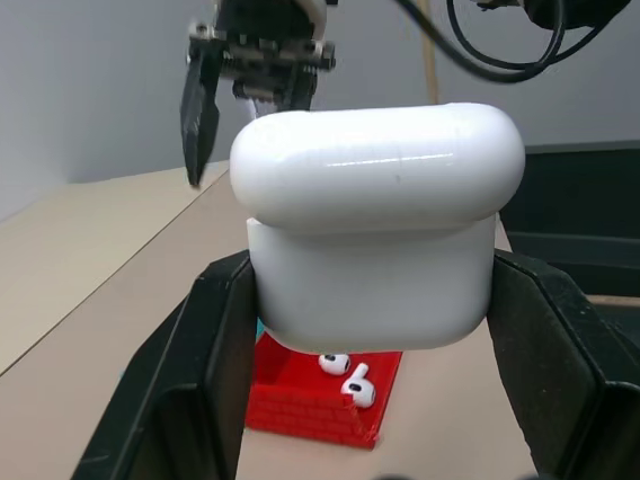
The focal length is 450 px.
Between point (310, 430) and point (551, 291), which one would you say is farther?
point (310, 430)

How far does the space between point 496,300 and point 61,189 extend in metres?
0.888

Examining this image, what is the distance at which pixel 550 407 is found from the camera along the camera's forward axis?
0.217ft

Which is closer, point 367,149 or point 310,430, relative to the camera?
point 367,149

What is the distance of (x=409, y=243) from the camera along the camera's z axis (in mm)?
84

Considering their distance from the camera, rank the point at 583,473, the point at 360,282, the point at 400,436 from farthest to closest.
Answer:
the point at 400,436 > the point at 360,282 > the point at 583,473

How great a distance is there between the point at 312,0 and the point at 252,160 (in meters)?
0.181

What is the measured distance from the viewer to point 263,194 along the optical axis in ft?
0.240

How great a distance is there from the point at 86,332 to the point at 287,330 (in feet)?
1.053

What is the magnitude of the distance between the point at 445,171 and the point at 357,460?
0.172m

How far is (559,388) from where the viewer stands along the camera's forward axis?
64 millimetres

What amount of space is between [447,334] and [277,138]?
0.169 ft

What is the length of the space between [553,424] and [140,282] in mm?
401

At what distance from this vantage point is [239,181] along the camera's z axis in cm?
7.5

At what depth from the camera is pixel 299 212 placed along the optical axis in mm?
74

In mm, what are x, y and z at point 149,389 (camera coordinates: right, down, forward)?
(-23, 21, 61)

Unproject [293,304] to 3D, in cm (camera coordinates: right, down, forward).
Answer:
(-0.5, 1.3, 8.8)

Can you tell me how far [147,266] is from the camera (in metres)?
0.439

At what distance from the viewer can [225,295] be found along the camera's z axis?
77mm

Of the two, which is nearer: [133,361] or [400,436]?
[133,361]

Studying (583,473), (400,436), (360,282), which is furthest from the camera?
(400,436)

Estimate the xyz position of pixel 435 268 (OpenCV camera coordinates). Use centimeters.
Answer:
(2.2, 0.6, 8.5)

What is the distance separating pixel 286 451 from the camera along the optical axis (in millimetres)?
214
